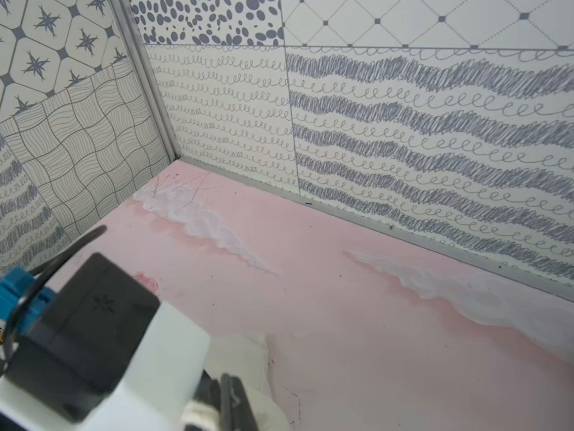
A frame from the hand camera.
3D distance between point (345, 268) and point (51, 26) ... 677 mm.
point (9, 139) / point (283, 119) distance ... 523 mm.
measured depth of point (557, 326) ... 462 mm.
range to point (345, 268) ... 544 mm.
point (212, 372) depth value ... 438 mm.
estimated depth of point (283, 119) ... 605 mm.
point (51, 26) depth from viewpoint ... 551 mm.
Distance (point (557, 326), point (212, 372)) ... 411 mm.
